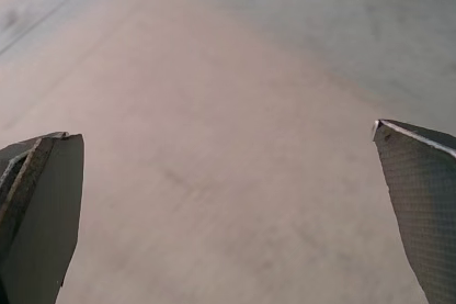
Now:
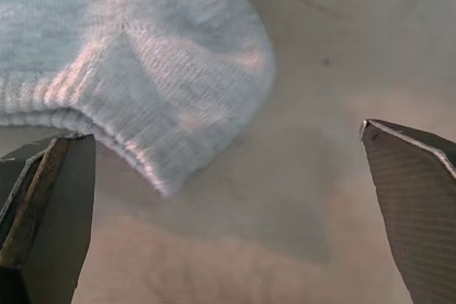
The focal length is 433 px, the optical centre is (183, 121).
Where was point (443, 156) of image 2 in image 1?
on the gripper
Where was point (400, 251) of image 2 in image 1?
on the gripper
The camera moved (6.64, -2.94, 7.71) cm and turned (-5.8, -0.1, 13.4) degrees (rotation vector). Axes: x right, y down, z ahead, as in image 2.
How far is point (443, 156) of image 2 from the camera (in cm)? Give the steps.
Match in image 1: it moves with the camera, so can't triangulate
Depth by eye ≈ 7.3 cm
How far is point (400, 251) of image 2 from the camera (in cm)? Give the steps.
Match in image 1: it moves with the camera, so can't triangulate
Depth by eye ≈ 8.6 cm
